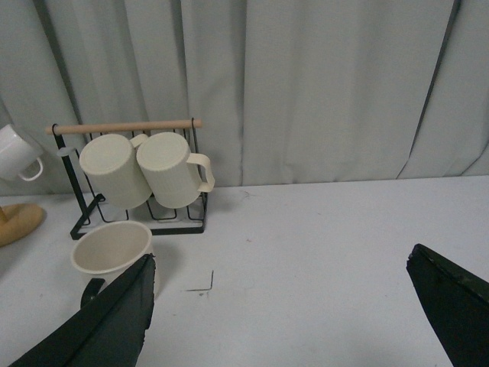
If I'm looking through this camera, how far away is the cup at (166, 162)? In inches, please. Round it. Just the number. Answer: 16
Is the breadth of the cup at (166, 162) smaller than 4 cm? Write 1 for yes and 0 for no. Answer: 0
